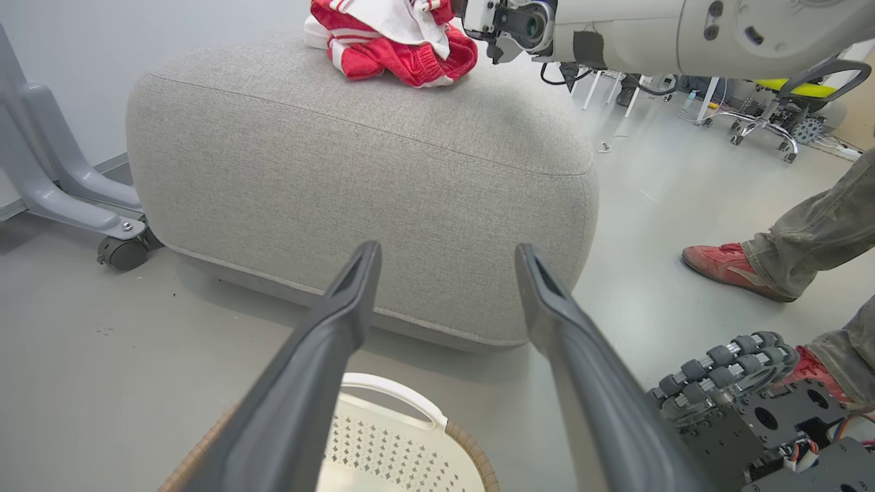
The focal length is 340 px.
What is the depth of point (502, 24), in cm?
31.8
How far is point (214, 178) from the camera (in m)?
0.349
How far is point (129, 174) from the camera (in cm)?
64.2
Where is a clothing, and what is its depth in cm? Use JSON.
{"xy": [396, 48], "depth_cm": 34.4}
